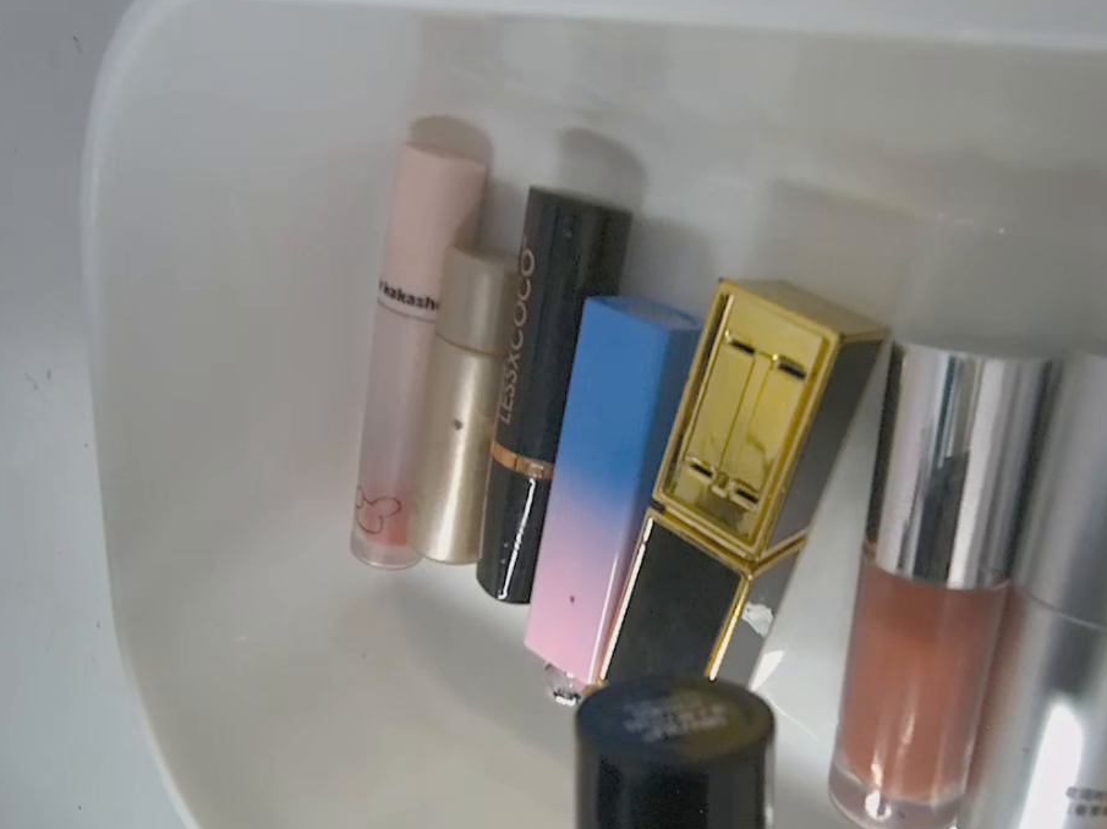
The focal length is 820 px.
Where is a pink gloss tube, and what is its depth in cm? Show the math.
Pixel: (436, 187)
Edge pixels: (372, 565), (445, 152)
Apparent size = sqrt((445 - 372)^2 + (565 - 152)^2) = 419 px
True size: about 9.3 cm
Depth = focal length * true size / apparent size = 820 * 9.3 / 419 = 18.2 cm
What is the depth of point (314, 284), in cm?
18.5
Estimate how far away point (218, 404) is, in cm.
17.9
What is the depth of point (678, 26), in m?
0.089
